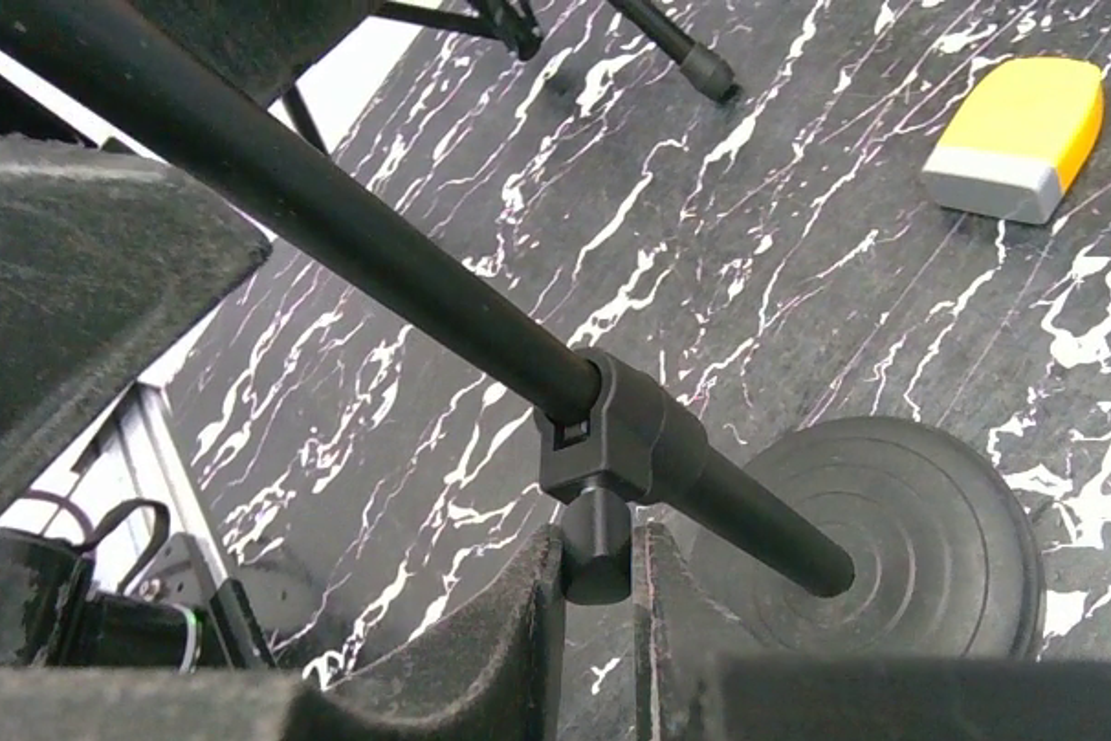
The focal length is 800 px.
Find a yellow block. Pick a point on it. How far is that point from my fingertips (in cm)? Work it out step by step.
Where the fingertips would meet: pixel (599, 542), depth ≈ 14.9 cm
Yellow block: pixel (1020, 136), depth ≈ 25.8 cm
Forward = object depth - fingertip depth = 25.8 - 14.9 = 10.9 cm
Right of the fingertips ≈ 13.2 cm
Down from the fingertips ≈ -11.9 cm
Distance = √(forward² + right² + down²) = √(10.9² + 13.2² + (-11.9)²) = 20.8 cm
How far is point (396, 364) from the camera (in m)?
0.46
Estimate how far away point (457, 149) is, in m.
0.51
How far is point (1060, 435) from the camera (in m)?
0.24
